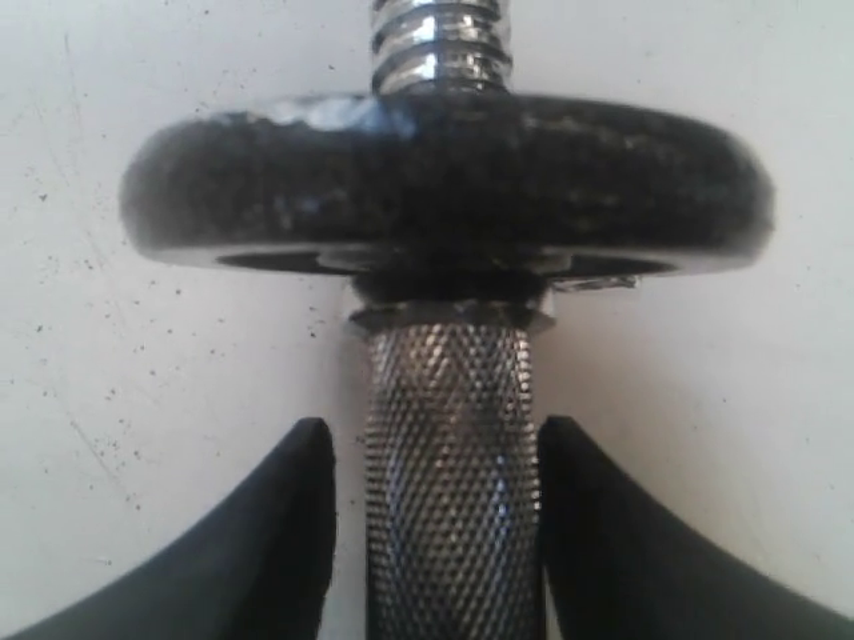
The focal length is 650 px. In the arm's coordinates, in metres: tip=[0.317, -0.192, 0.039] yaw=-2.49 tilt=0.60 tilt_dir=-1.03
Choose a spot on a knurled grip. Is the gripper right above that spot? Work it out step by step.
Knurled grip: pixel (453, 454)
Going straight down, the gripper lands at: (433, 465)
Error right in the picture: about -0.001 m
Error up in the picture: about 0.002 m
Picture right, in the arm's axes = (cos(yaw), sin(yaw)) = (cos(-2.49), sin(-2.49)) = (-0.795, -0.606)
Picture up, in the arm's axes = (-sin(yaw), cos(yaw)) = (0.606, -0.795)
Move = error right * picture right + error up * picture up = -0.001 * (-0.795, -0.606) + 0.002 * (0.606, -0.795) = (0.002, -0.001) m
New position = tip + move = (0.317, -0.192) + (0.002, -0.001) = (0.319, -0.193) m
Distance to move = sqrt(0.002^2 + (-0.001)^2) = 0.002 m
Lined up (within 0.02 m)? 0.002 < 0.02, so yes
